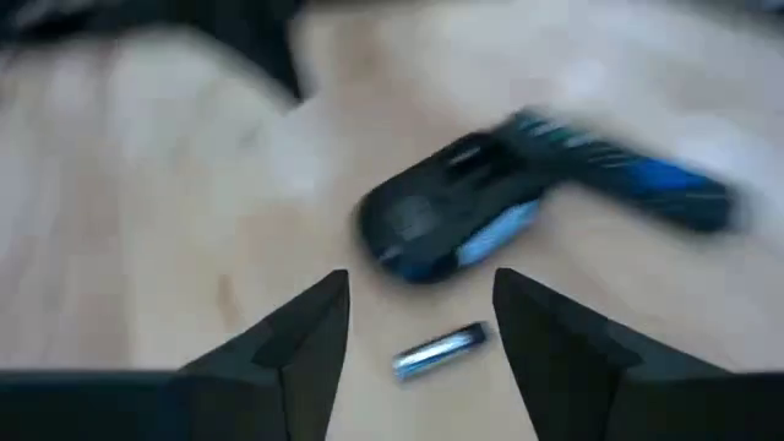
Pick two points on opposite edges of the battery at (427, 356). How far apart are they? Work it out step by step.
Physical size ≈ 4.4 cm
Endpoints: (395, 370), (486, 332)
Apparent size = √((486 - 395)² + (370 - 332)²) = 99 px
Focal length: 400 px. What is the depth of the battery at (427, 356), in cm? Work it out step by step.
Distance from the camera = focal length × physical size / apparent size = 400 × 4.4 / 99 = 17.8 cm
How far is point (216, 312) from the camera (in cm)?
18.4
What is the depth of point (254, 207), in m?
0.23
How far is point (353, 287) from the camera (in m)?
0.20
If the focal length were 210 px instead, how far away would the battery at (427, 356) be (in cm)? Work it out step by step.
Distance from the camera = focal length × physical size / apparent size = 210 × 4.4 / 99 = 9.3 cm
